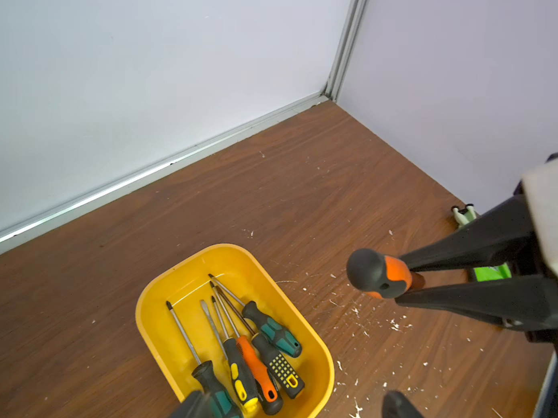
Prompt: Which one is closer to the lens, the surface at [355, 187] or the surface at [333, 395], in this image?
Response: surface at [333, 395]

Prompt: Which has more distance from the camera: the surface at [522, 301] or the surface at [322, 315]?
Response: surface at [322, 315]

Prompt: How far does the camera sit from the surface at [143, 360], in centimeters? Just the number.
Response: 35.3

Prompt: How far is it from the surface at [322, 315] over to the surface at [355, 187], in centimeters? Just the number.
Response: 29.2

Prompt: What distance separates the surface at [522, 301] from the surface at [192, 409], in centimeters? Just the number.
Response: 15.2

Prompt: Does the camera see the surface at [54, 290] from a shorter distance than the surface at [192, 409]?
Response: no

